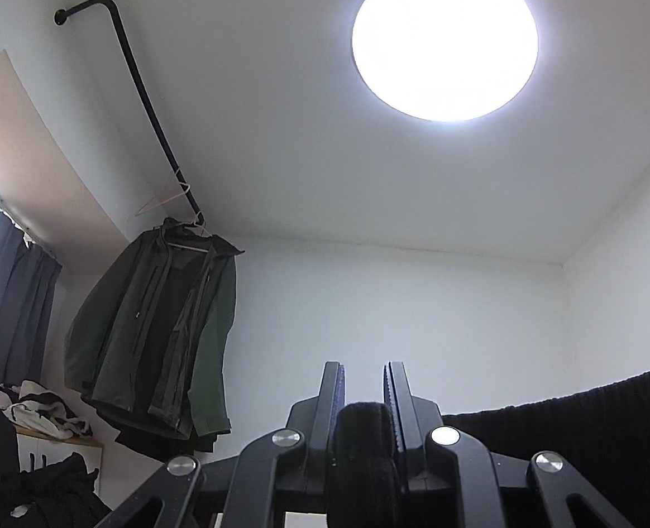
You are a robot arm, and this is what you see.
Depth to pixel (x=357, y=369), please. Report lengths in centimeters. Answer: 131.3
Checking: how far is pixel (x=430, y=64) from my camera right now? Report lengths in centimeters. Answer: 83.4
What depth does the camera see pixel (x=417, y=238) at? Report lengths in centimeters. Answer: 151.0
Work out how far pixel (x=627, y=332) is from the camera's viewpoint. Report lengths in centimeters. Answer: 100.5
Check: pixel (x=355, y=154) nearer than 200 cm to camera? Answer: Yes
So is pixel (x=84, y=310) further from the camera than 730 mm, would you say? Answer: Yes
